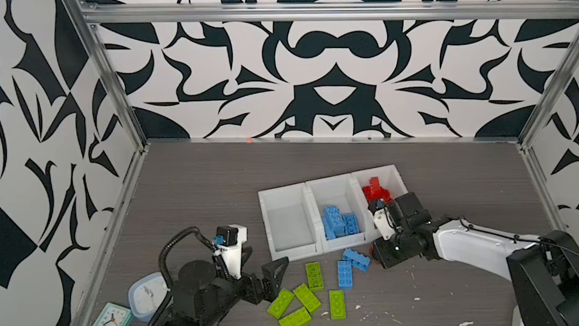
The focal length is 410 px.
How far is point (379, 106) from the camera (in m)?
1.200
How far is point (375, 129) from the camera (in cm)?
127.5
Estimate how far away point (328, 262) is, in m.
0.973
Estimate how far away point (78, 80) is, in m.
0.971
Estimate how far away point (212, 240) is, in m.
0.692
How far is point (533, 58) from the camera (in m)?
1.079
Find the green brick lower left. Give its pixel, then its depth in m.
(294, 321), 0.873 m
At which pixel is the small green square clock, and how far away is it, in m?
(114, 319), 0.871 m
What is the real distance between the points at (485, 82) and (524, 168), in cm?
29.1
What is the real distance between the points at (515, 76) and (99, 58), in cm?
110.1
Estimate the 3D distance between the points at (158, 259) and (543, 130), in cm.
114.1
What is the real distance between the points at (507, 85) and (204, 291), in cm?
99.7
